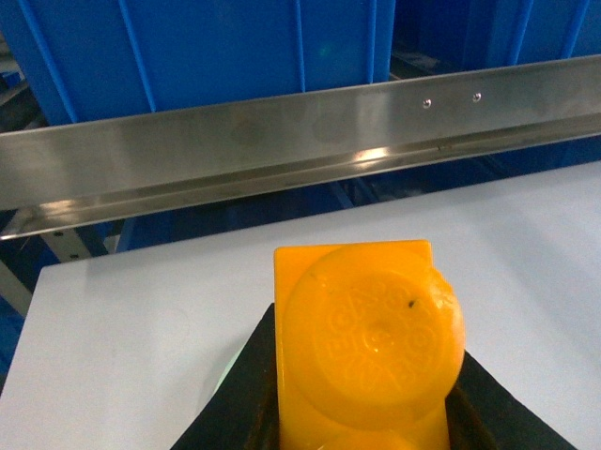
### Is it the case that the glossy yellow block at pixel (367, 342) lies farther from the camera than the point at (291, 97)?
No

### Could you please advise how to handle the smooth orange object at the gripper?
Keep a steady, even grip on both sides, as its smooth surface could slip.

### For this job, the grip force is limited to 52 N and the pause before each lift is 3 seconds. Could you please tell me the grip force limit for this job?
52 N

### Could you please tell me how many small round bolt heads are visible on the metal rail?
Two bolt heads

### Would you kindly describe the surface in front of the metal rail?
It is a plain, smooth, white tabletop.

